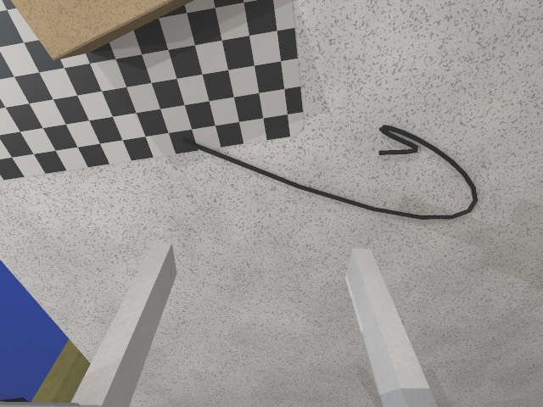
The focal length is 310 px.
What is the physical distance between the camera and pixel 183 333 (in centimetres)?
30.3

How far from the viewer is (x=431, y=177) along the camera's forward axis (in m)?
0.21

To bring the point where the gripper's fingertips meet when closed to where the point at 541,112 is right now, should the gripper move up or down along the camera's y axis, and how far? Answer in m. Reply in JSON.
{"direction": "up", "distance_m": 0.076}

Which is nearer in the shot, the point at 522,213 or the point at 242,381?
the point at 522,213

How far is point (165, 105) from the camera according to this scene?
18.6 cm

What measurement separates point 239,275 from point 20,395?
2752 mm

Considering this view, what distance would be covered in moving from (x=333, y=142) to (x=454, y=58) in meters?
0.08

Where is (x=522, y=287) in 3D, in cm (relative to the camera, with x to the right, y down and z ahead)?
(22.5, 7.6, 27.6)

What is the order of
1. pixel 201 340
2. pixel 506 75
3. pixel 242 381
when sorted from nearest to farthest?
pixel 506 75 < pixel 201 340 < pixel 242 381

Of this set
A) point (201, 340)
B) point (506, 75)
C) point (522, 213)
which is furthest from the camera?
point (201, 340)

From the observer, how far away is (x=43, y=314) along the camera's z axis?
164.3 centimetres

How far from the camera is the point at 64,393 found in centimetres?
153.7

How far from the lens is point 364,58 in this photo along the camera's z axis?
17.4 centimetres

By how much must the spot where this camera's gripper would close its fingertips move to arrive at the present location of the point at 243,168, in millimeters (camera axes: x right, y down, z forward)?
(-16, -43, 104)

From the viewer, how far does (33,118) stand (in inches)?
7.43

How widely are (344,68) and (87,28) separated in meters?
0.13

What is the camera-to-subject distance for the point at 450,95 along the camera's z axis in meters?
0.19

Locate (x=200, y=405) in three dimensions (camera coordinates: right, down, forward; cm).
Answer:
(-8.7, 24.8, 37.7)

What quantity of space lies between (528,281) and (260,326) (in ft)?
0.80

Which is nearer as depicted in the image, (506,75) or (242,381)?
(506,75)

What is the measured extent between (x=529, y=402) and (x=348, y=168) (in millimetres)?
424

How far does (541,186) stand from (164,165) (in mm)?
267

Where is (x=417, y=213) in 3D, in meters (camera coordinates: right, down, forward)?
(0.109, 0.007, 0.231)

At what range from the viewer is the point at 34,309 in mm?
1621

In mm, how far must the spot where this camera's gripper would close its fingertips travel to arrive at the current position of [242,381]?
308

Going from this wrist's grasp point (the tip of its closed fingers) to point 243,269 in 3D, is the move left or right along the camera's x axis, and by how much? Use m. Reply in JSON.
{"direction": "left", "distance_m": 0.021}

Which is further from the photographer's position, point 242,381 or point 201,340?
point 242,381
